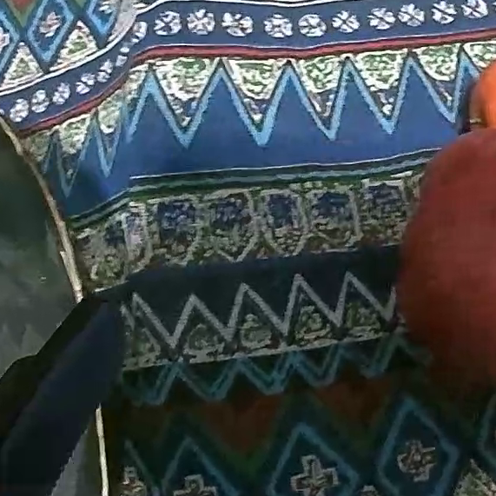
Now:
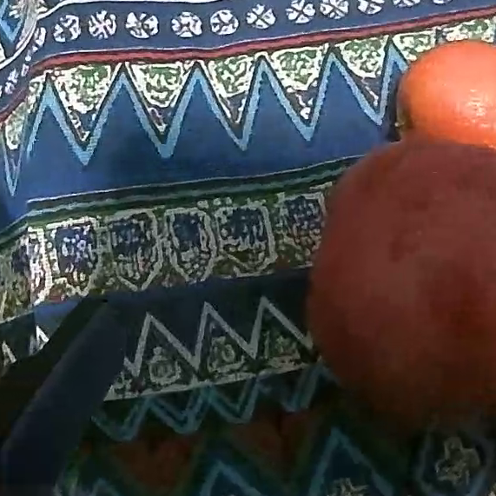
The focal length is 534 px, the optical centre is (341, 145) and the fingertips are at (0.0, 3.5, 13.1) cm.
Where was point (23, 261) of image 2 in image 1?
[117, 235]
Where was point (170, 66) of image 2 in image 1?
[264, 62]
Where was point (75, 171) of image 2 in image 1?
[175, 153]
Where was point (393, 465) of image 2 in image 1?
[459, 429]
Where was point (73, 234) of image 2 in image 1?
[173, 209]
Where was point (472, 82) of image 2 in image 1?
out of view
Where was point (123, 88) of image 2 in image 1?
[221, 80]
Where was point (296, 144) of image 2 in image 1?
[379, 137]
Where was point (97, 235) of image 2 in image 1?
[196, 211]
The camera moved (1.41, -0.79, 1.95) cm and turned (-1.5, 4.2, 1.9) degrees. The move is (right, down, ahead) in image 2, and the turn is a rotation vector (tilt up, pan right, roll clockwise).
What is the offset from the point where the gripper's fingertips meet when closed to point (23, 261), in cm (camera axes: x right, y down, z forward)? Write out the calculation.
In image 1: (117, 235)
Lens distortion: too large to triangulate
Estimated depth ≈ 14.9 cm
Right of the camera ≈ -10.4 cm
Down from the camera ≈ 3.8 cm
From the fingertips = (right, down, depth) − fingertips = (-10.4, 3.8, 14.9) − (0.0, 3.5, 13.1) = (-10.4, 0.3, 1.8) cm
Is that point where the fingertips would close? no
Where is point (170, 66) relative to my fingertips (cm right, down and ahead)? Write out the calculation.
In image 1: (264, 62)
Lens distortion: too large to triangulate
Estimated depth ≈ 17.6 cm
Right of the camera ≈ -5.9 cm
Down from the camera ≈ -2.7 cm
From the fingertips = (right, down, depth) − fingertips = (-5.9, -2.7, 17.6) − (0.0, 3.5, 13.1) = (-5.9, -6.2, 4.5) cm
Is that point where the fingertips would close? no
